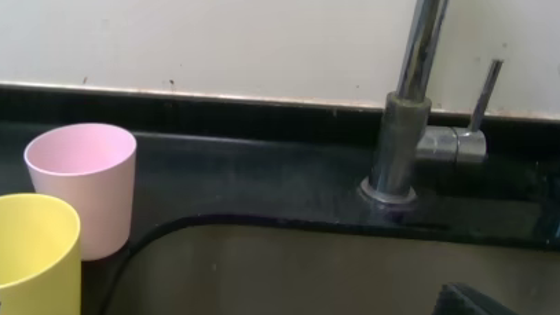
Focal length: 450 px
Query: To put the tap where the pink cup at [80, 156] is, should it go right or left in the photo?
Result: Left.
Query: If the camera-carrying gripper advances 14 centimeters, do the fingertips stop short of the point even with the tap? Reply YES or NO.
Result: YES.
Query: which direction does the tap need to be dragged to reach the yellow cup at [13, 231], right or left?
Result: Left.
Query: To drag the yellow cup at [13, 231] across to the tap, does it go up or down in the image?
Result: Up.
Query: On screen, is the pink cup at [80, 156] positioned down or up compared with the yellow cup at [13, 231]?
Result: Up.
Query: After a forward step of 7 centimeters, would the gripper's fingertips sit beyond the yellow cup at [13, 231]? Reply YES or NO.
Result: NO.
